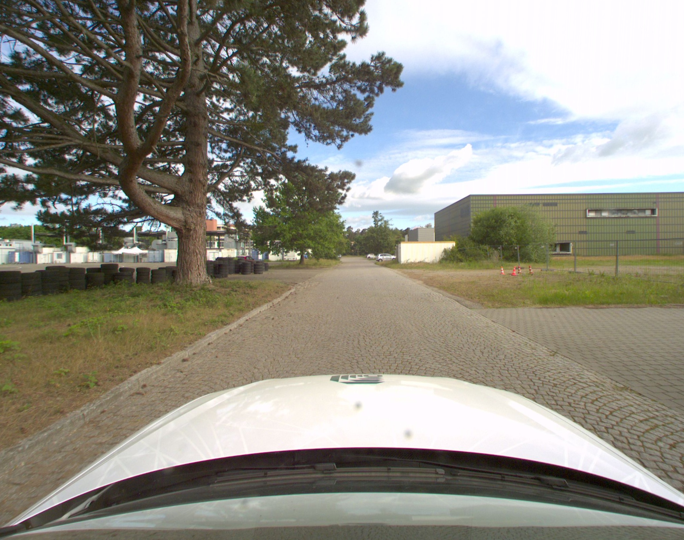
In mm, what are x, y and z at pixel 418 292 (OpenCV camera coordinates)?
(2931, 836, 12223)

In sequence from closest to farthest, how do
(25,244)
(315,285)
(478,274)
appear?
(315,285) < (478,274) < (25,244)

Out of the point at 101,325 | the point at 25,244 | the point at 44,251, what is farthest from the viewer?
the point at 25,244

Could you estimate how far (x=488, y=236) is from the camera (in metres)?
35.7

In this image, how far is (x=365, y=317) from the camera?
761 cm

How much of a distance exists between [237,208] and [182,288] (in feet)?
22.6

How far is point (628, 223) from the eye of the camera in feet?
157

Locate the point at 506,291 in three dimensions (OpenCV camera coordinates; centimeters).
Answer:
(592, 77, 1135)

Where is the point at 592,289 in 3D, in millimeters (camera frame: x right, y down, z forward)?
(8701, 670, 10856)

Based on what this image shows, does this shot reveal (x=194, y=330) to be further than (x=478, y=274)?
No

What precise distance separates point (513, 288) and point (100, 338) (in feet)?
43.7

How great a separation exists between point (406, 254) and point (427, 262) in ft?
8.03

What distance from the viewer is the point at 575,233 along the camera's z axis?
4819 cm

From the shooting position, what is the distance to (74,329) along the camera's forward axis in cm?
510

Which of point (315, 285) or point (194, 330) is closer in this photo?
point (194, 330)

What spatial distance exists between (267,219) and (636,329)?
112 ft

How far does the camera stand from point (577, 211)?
4807cm

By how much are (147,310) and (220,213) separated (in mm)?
11806

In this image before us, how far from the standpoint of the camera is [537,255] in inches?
1244

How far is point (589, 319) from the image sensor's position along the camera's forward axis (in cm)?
706

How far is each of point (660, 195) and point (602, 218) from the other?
9586 millimetres

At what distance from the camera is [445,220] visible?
206ft
